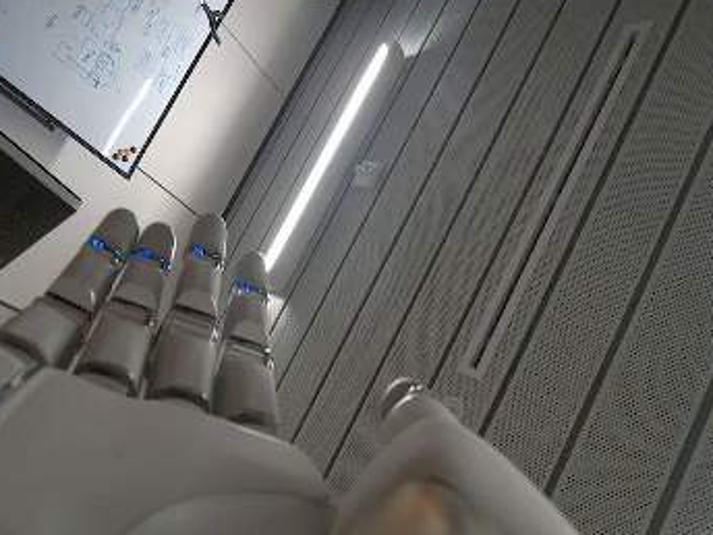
<question>Say the depth of pixel (309, 102). Measure in cm. Leave out the unit.</question>
<answer>275</answer>
<question>Say the depth of pixel (195, 115). Measure in cm. Leave out the unit.</question>
<answer>247</answer>
<question>Say the depth of pixel (492, 268). Measure in cm. Leave out the unit.</question>
<answer>162</answer>
